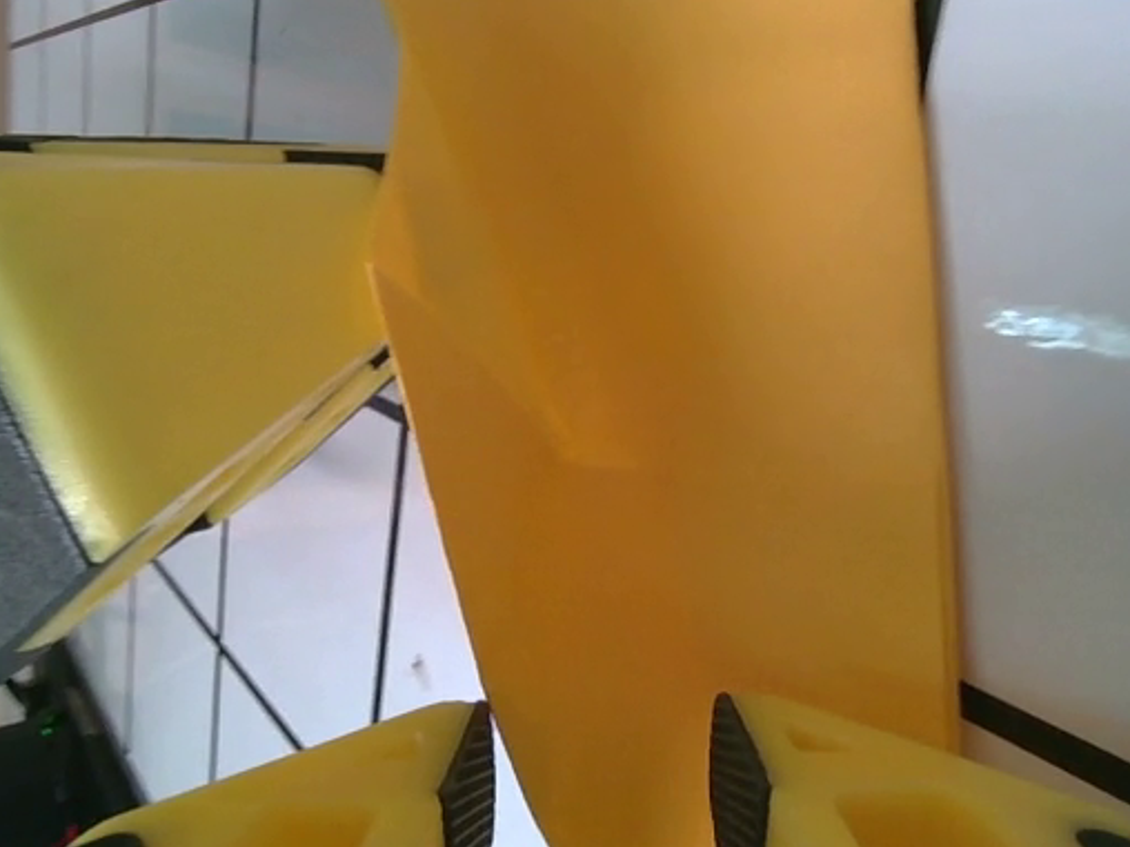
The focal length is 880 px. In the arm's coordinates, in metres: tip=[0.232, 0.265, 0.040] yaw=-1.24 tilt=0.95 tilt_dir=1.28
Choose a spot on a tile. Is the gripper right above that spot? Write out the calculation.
Tile: pixel (325, 87)
Where the gripper would land: (764, 694)
Gap right in the image ≈ -0.123 m
Gap up in the image ≈ 0.117 m
Image right, in the arm's axes = (cos(yaw), sin(yaw)) = (cos(-1.24), sin(-1.24)) = (0.325, -0.946)
Image up, in the arm's axes = (-sin(yaw), cos(yaw)) = (0.946, 0.325)
Move = gap right × image right + gap up × image up = -0.123 × (0.325, -0.946) + 0.117 × (0.946, 0.325) = (0.071, 0.154) m
Goal = tip + move = (0.232, 0.265) + (0.071, 0.154) = (0.303, 0.419) m
Length of the move = √(0.071² + 0.154²) = 0.170 m
Lined up (within 0.02 m)? 0.170 ≥ 0.02, so no
